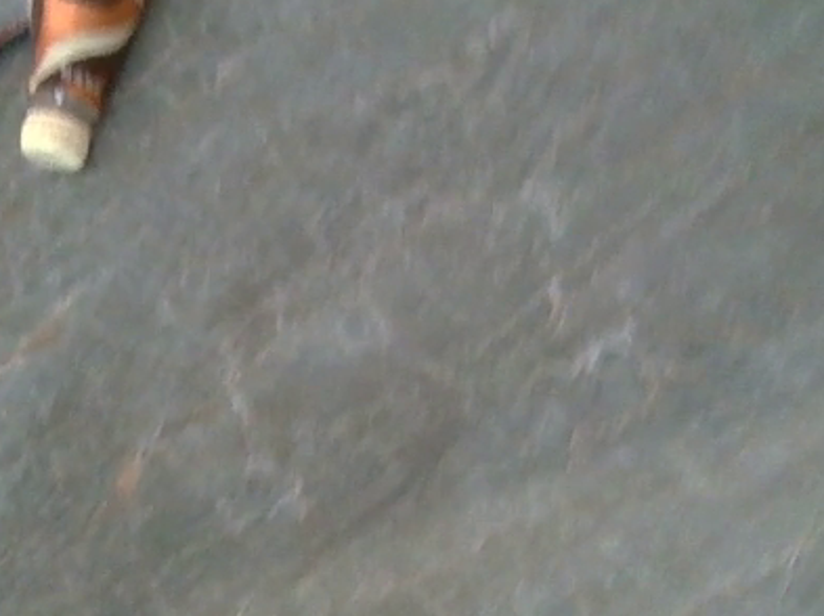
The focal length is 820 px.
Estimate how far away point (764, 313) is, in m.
0.273
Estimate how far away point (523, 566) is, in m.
0.279
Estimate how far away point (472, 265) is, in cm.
32.2
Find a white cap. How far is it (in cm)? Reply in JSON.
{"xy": [53, 141], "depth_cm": 40.8}
